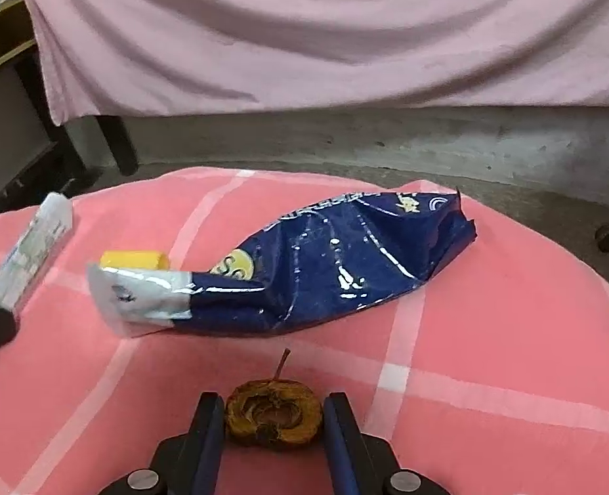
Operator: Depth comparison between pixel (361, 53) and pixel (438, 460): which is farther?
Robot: Pixel (361, 53)
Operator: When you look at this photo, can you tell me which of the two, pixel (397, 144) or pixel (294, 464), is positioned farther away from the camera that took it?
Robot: Pixel (397, 144)
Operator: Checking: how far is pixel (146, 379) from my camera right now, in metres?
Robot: 0.134 meters
